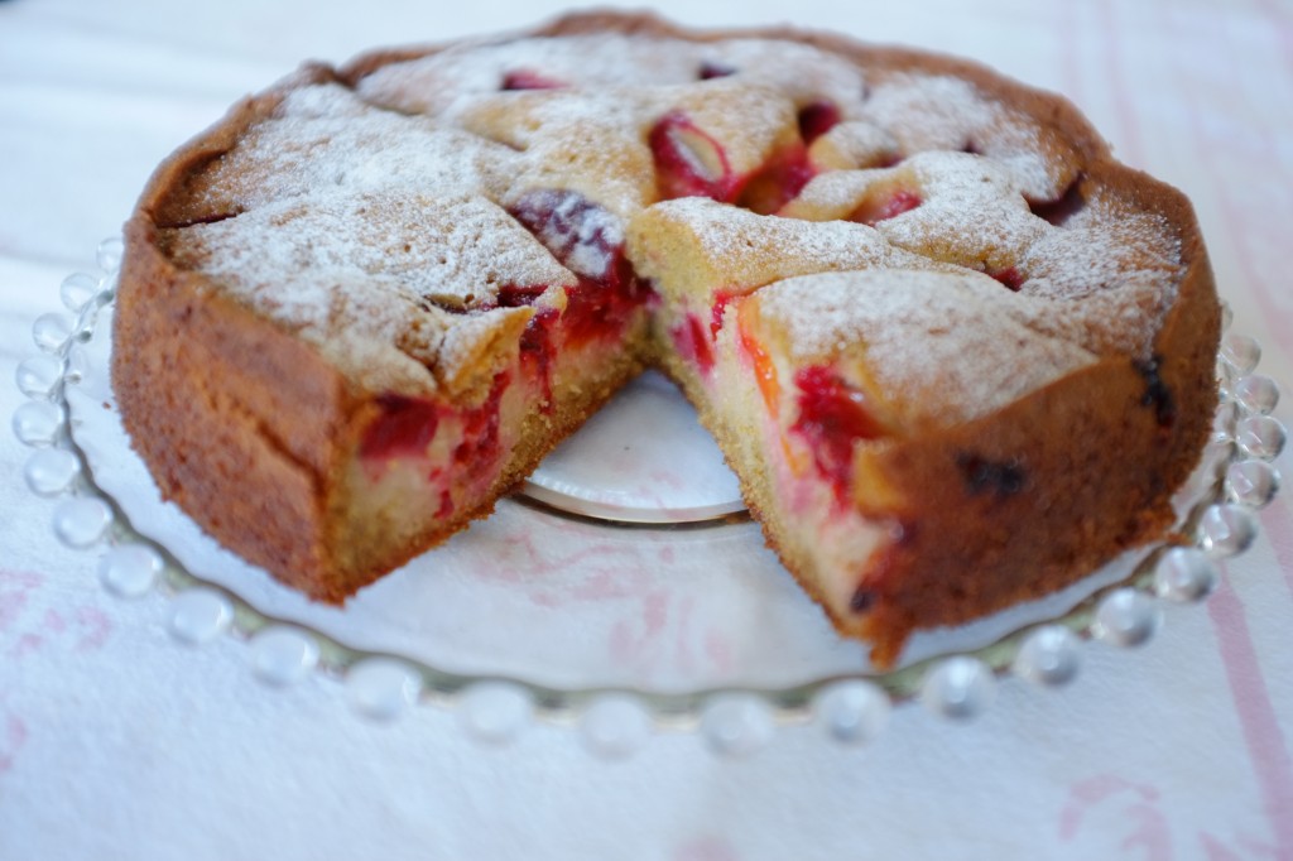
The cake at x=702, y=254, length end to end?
26.2 cm

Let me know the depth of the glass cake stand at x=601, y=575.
37.0 cm

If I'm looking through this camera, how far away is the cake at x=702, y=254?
40.8 cm

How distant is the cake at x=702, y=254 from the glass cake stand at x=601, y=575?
8.8 cm

